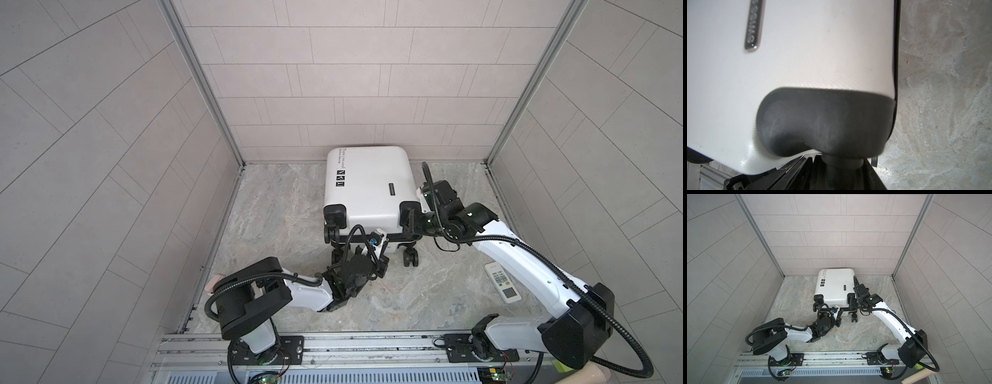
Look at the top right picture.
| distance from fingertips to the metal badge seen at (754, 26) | 119 mm |
